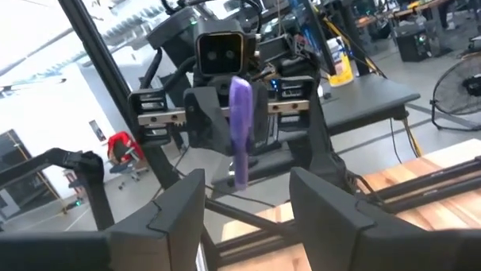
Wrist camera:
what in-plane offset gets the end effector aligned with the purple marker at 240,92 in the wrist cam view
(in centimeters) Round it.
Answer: 0 centimeters to the left / 2 centimeters up
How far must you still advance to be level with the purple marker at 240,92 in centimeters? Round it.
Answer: 7 centimeters
